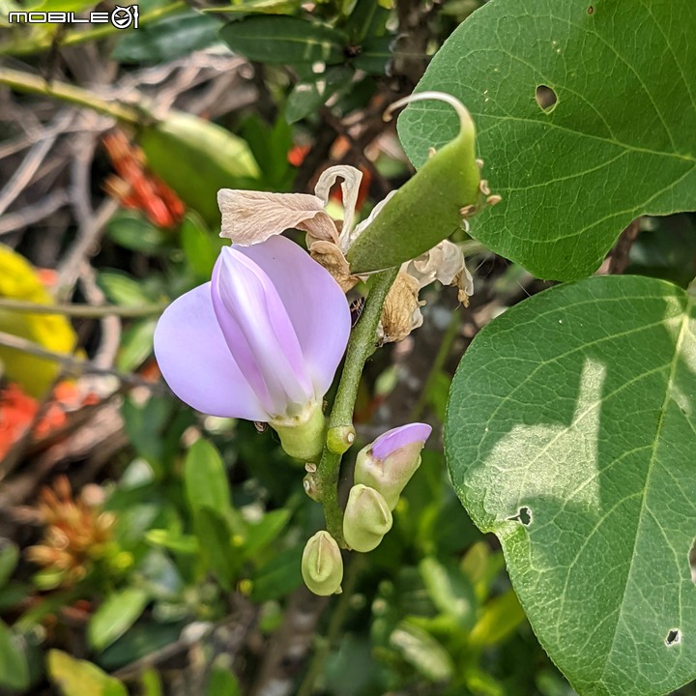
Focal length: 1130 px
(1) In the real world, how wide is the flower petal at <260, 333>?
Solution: I'd say 10 mm.
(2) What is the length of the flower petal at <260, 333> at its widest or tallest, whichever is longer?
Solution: I'd say 26 mm.
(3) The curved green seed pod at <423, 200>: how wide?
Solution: I'd estimate 9 mm.
